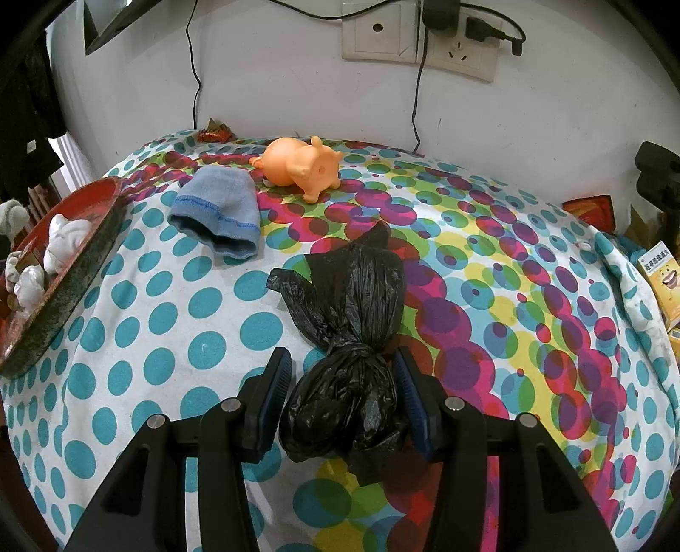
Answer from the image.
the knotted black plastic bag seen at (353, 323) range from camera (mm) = 110
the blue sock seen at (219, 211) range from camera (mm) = 152
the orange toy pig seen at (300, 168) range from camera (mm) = 189
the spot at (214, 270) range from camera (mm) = 167
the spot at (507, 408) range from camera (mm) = 104
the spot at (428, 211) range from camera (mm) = 205
